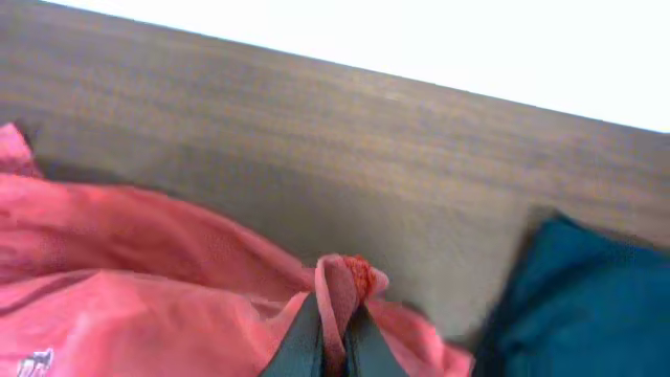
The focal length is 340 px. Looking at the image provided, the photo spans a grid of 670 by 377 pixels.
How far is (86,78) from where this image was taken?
0.426 metres

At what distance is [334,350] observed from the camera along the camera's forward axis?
0.250 ft

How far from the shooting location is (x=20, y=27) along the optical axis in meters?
0.453

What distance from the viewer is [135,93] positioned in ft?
1.370

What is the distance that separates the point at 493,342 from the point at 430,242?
4.27 inches

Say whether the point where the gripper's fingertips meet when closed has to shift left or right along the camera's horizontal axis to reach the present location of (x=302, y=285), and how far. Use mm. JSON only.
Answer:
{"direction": "left", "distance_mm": 29}

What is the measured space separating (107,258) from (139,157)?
4.59 inches

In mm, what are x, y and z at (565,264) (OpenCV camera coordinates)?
(234, 77, 337)

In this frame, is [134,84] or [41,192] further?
[134,84]

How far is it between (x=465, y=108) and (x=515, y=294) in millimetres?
213

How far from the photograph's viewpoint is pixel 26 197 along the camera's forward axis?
35.3cm

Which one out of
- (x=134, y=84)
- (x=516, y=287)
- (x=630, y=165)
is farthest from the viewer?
(x=134, y=84)

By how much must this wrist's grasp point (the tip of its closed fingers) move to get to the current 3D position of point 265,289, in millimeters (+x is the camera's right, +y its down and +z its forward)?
(-64, 64, 234)

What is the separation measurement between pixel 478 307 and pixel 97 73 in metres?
0.524

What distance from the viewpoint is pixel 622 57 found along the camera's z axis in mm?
313

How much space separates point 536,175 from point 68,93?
56.8 centimetres

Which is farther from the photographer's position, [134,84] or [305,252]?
[134,84]

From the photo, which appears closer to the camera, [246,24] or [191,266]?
[191,266]

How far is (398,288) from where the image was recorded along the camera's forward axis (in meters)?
0.342

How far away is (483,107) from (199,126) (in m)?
0.338

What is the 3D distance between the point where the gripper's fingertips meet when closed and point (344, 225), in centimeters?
26.8

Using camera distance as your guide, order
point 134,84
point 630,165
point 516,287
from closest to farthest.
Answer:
point 516,287 < point 630,165 < point 134,84

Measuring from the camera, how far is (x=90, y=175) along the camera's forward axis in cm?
38.5

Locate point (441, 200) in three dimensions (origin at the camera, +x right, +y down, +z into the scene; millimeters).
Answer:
(119, 14, 369)

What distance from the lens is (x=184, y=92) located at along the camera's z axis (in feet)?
1.367

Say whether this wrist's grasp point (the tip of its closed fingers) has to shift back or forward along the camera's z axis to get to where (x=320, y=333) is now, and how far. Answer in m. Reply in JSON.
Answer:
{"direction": "back", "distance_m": 0.024}

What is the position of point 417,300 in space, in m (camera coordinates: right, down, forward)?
(0.085, 0.112, 0.338)
